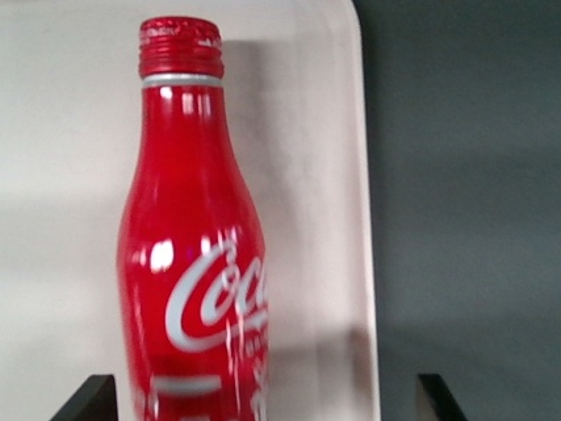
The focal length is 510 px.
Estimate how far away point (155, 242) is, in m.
0.153
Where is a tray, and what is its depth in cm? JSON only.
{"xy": [4, 87], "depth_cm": 19.8}
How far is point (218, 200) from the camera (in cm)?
15.9
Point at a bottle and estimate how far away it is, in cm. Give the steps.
Position in the image: (191, 269)
Endpoints: (119, 276), (264, 268)
Apparent size = sqrt((264 - 119)^2 + (276 - 268)^2) = 145 px
Real size ≈ 4.7 cm
Distance from the camera = focal length * real size / apparent size = 510 * 4.7 / 145 = 16.5 cm
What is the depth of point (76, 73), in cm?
19.6
